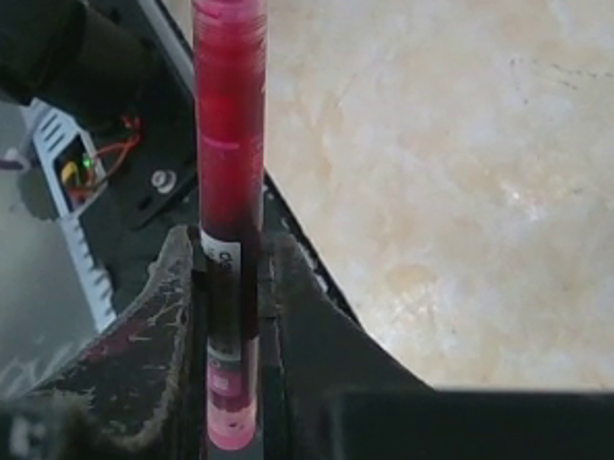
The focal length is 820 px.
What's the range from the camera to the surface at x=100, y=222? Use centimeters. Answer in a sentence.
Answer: The camera is 48.1 cm from the surface at x=100, y=222.
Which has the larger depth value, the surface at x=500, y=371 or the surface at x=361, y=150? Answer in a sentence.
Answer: The surface at x=361, y=150 is further.
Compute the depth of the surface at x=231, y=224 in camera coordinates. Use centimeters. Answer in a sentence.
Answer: The depth is 12.4 cm.
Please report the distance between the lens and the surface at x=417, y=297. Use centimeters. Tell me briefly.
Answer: Roughly 35.9 cm from the viewpoint.
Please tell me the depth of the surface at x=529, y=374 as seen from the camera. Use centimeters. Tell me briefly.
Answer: Roughly 32.3 cm from the viewpoint.
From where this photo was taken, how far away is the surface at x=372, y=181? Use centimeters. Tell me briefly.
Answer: Looks like 38.9 cm.
